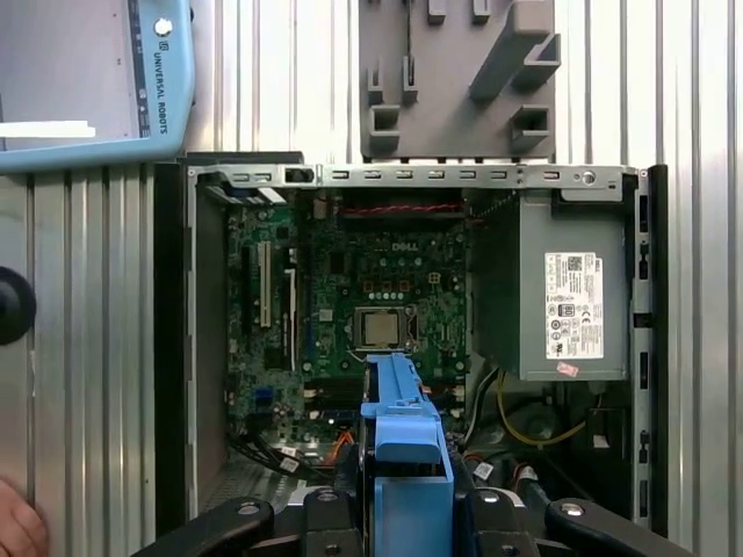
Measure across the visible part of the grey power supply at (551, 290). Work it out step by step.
Actual size ≈ 13.5 cm
Edge pixels: (551, 194), (551, 380)
Size in pixels = 380 − 194 = 186 px
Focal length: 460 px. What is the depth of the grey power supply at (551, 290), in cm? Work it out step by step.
Distance = focal length × actual size / size in pixels = 460 × 13.5 / 186 = 33.4 cm
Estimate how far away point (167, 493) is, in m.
0.312
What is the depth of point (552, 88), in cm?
48.9
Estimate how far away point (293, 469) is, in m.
0.401
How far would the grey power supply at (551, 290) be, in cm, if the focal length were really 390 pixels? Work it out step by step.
Distance = focal length × actual size / size in pixels = 390 × 13.5 / 186 = 28.3 cm
